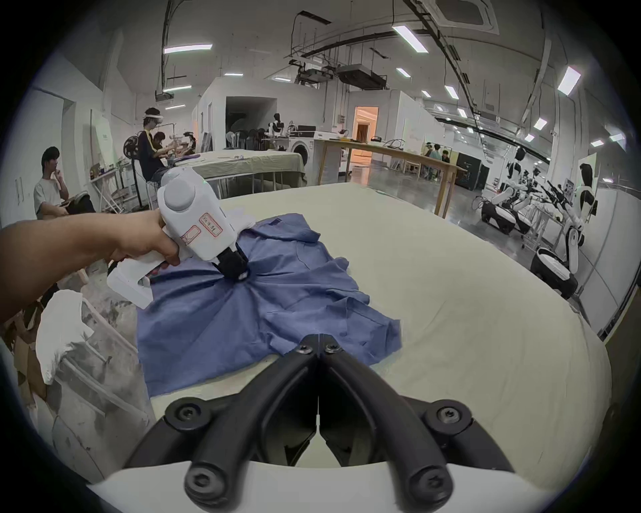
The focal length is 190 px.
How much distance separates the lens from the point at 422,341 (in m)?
0.267

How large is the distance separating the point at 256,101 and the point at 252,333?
759.5 cm

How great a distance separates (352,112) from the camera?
20.034 ft

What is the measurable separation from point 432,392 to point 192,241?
37.3 centimetres

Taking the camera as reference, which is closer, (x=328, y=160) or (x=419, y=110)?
(x=328, y=160)

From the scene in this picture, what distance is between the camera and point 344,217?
26.79 inches

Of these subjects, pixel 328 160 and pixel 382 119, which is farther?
pixel 382 119

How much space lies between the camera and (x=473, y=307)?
332 millimetres

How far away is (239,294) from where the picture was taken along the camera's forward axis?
1.040 feet

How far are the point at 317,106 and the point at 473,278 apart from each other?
27.172ft

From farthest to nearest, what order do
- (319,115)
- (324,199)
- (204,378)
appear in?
(319,115)
(324,199)
(204,378)

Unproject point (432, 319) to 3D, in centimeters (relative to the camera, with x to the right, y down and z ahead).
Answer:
(21.1, 11.9, 30.6)

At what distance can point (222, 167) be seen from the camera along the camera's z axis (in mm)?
1310

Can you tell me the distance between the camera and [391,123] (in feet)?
17.395

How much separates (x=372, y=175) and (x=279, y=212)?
486.0cm

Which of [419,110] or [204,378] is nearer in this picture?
[204,378]

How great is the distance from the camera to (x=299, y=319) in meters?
0.279

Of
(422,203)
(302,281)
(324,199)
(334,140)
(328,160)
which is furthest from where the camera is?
(422,203)

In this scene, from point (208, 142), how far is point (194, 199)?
7.368 metres

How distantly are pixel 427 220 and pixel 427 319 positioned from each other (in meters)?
0.608

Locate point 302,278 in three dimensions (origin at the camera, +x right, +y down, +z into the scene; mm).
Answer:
(-35, 42, 365)

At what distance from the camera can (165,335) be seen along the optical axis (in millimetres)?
216

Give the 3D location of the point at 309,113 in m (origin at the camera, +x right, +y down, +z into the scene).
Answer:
(-0.420, -5.620, 6.061)
